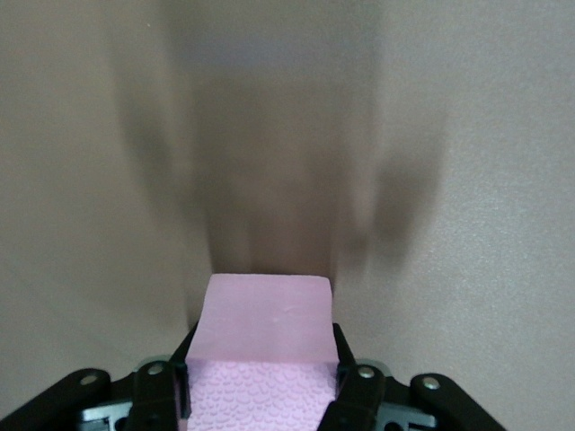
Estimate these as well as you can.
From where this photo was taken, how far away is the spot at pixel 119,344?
Roughly 0.231 m
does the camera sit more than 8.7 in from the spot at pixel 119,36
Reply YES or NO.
NO
